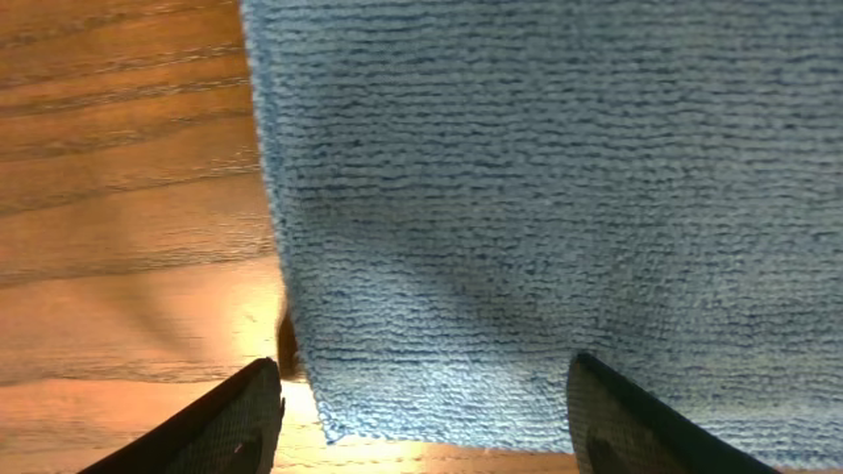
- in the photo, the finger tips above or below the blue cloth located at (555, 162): below
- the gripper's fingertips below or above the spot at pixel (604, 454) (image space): above
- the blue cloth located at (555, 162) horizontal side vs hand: right
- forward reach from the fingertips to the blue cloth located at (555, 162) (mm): 7
